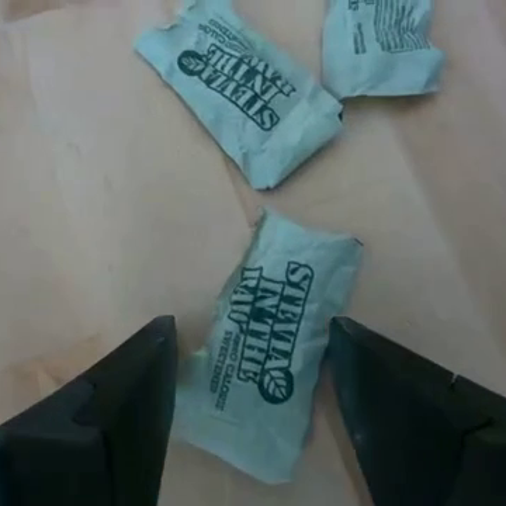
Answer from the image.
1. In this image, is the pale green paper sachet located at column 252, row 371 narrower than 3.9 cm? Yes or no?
Yes
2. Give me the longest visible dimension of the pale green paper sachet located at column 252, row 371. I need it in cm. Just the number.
5.8
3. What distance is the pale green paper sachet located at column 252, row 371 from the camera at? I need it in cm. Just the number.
10.6
